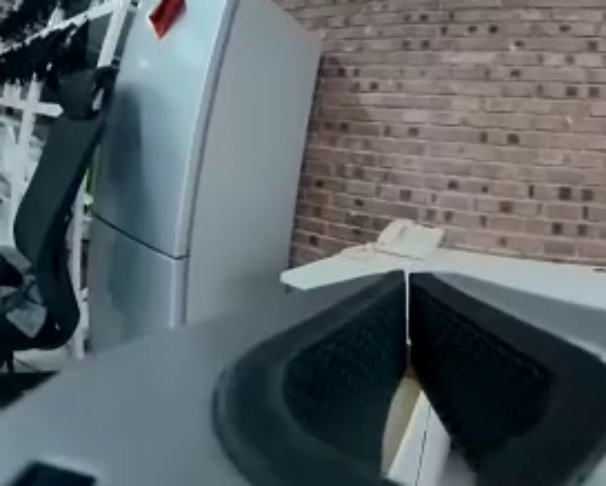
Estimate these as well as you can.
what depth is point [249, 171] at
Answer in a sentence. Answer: From the viewpoint of this photo, point [249, 171] is 109.5 cm away.
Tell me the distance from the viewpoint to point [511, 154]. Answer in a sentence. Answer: The z-distance from the camera to point [511, 154] is 93.3 cm.
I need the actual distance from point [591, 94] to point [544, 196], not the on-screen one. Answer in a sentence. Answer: Going straight from point [591, 94] to point [544, 196] covers 38.6 cm.
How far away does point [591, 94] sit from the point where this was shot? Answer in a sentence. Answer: Along the camera's viewing axis, point [591, 94] is 74.2 cm out.
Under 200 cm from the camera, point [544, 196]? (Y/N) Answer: Y
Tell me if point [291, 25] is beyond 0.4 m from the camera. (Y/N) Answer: Y
